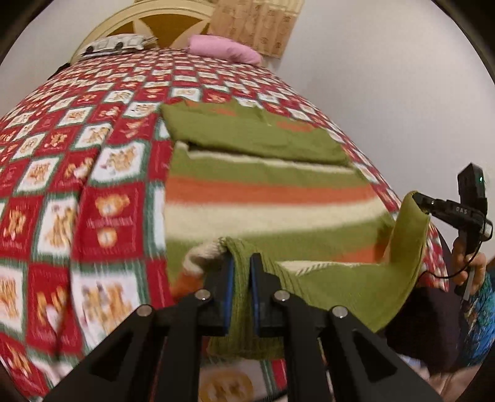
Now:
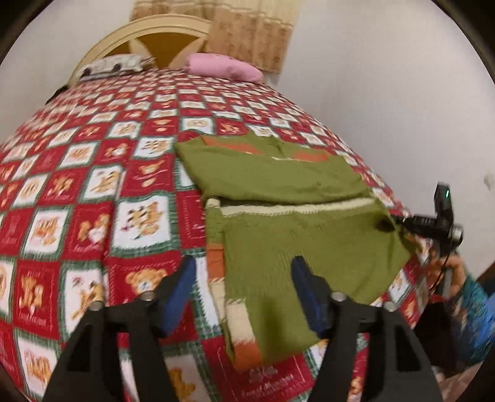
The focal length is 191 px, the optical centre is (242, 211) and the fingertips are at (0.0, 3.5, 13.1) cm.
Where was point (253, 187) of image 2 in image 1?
[223, 138]
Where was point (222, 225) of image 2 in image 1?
[185, 162]
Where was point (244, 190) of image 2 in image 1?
[213, 139]
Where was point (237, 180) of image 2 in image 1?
[209, 132]
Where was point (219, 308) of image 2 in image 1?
[167, 226]
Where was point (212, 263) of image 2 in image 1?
[168, 190]
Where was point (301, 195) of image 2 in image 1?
[271, 150]
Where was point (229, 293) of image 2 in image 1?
[179, 214]
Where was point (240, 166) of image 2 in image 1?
[216, 123]
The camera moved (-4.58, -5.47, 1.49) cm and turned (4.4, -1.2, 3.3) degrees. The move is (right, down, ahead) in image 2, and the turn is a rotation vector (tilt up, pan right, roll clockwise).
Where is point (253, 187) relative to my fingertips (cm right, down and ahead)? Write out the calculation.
In image 1: (223, 138)
Lens distortion: too large to triangulate
Depth ≈ 26.5 cm
Right of the camera ≈ 1.6 cm
Down from the camera ≈ -3.5 cm
Offset = (right, down, depth) - fingertips = (1.6, -3.5, 26.5) - (0.0, 3.5, 13.1) = (1.6, -7.0, 13.4) cm
Between the fingers? no
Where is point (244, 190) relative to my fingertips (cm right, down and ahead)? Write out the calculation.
In image 1: (213, 139)
Lens distortion: too large to triangulate
Depth ≈ 25.2 cm
Right of the camera = (x - centre x) × depth / focal length = (244 - 242) × 25.2 / 191 = 0.3 cm
Down from the camera = (y - centre y) × depth / focal length = (190 - 211) × 25.2 / 191 = -2.8 cm
Offset = (right, down, depth) - fingertips = (0.3, -2.8, 25.2) - (0.0, 3.5, 13.1) = (0.3, -6.3, 12.1) cm
Between the fingers? no
